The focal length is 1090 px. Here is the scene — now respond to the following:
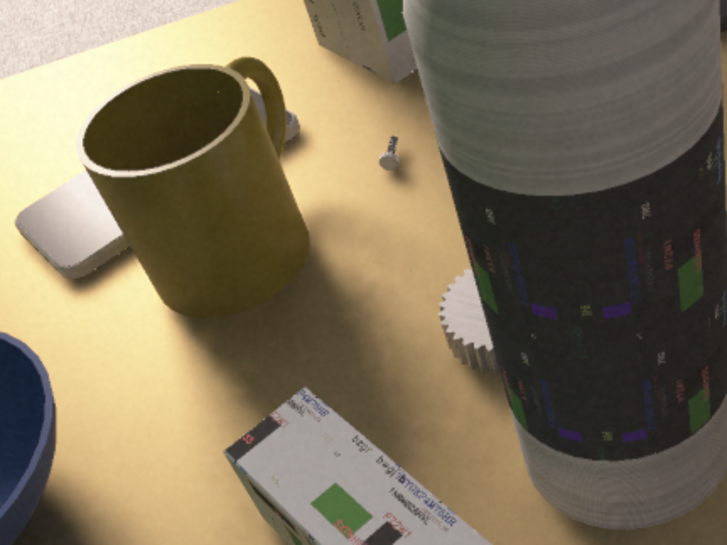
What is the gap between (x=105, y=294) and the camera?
0.525m

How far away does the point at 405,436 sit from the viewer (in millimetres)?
414

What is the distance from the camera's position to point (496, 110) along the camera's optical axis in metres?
0.250

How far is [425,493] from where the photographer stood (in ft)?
1.113

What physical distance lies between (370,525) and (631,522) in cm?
9.0

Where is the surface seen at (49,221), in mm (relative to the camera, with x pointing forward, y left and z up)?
(565, 156, 25)

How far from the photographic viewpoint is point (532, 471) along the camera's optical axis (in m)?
0.372

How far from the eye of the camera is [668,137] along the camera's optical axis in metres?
0.254

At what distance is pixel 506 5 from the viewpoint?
0.235m

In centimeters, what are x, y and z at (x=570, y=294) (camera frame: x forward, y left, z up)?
(28.4, -5.5, -0.6)

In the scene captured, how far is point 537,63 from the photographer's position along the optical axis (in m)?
0.237

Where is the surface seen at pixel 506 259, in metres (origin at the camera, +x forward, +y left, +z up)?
(0.287, -0.038, 0.004)

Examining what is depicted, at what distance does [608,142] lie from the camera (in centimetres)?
24.9
